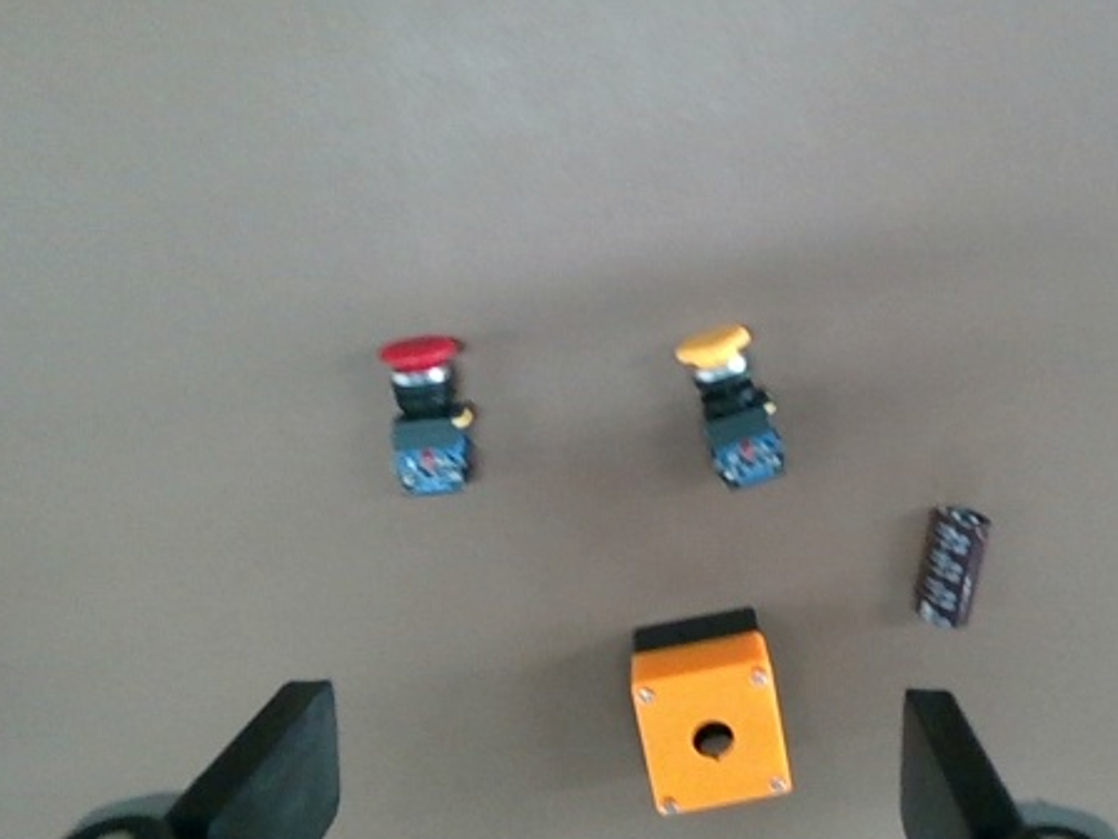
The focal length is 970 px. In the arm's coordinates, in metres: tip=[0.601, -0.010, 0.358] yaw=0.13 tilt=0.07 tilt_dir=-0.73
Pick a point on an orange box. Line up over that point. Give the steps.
Orange box: pixel (704, 700)
Where the gripper would land: (635, 361)
Error right in the picture ≈ 0.033 m
Error up in the picture ≈ -0.168 m
Picture right, in the arm's axes = (cos(yaw), sin(yaw)) = (cos(0.13), sin(0.13)) = (0.992, 0.130)
Picture up, in the arm's axes = (-sin(yaw), cos(yaw)) = (-0.130, 0.992)
Move = error right · picture right + error up · picture up = 0.033 · (0.992, 0.130) + (-0.168) · (-0.130, 0.992) = (0.055, -0.162) m
Target = tip + move = (0.601, -0.010) + (0.055, -0.162) = (0.656, -0.172) m
Length of the move = √(0.055² + (-0.162)²) = 0.171 m
Lined up before the move (within 0.02 m)? 0.171 ≥ 0.02, so no
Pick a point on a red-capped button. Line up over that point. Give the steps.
Red-capped button: pixel (413, 355)
Where the gripper would land: (635, 361)
Error right in the picture ≈ -0.112 m
Error up in the picture ≈ 0.009 m
Picture right, in the arm's axes = (cos(yaw), sin(yaw)) = (cos(0.13), sin(0.13)) = (0.992, 0.130)
Picture up, in the arm's axes = (-sin(yaw), cos(yaw)) = (-0.130, 0.992)
Move = error right · picture right + error up · picture up = -0.112 · (0.992, 0.130) + 0.009 · (-0.130, 0.992) = (-0.112, -0.006) m
Target = tip + move = (0.601, -0.010) + (-0.112, -0.006) = (0.489, -0.016) m
Length of the move = √((-0.112)² + (-0.006)²) = 0.112 m
Lined up before the move (within 0.02 m)? 0.112 ≥ 0.02, so no
